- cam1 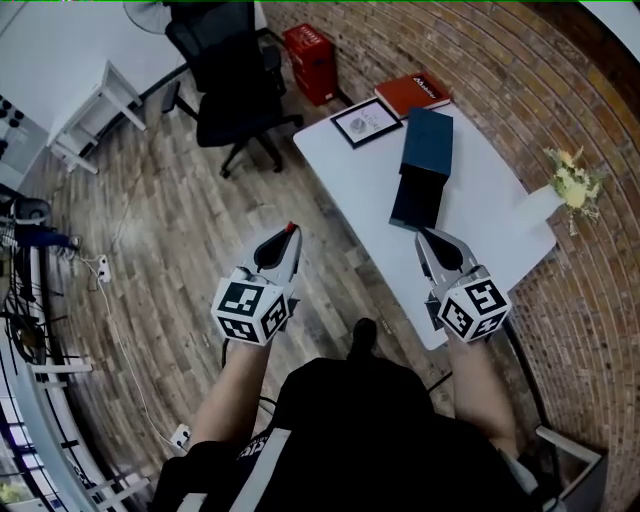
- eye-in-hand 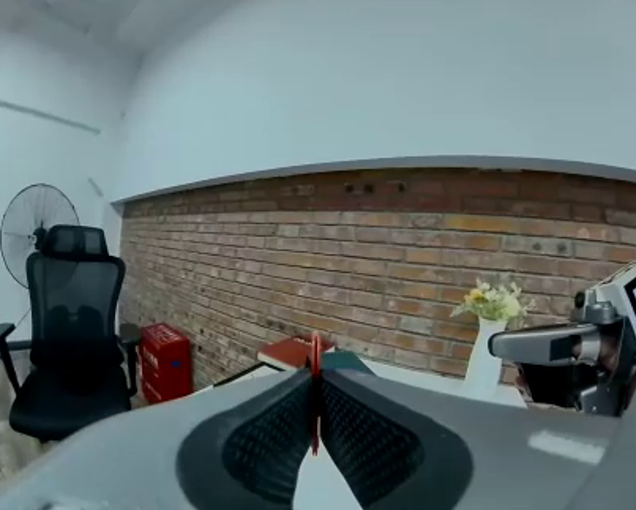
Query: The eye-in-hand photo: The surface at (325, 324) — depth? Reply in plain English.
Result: Approximately 91.4 cm.
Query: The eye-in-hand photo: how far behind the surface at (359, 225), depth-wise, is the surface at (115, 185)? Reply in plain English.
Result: It's 94.0 cm deeper.
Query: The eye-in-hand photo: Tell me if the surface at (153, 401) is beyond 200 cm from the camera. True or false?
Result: False
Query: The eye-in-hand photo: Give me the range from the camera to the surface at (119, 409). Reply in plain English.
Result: Roughly 69.4 cm from the viewpoint.
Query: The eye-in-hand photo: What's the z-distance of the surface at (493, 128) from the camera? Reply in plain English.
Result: It's 54.4 cm away.
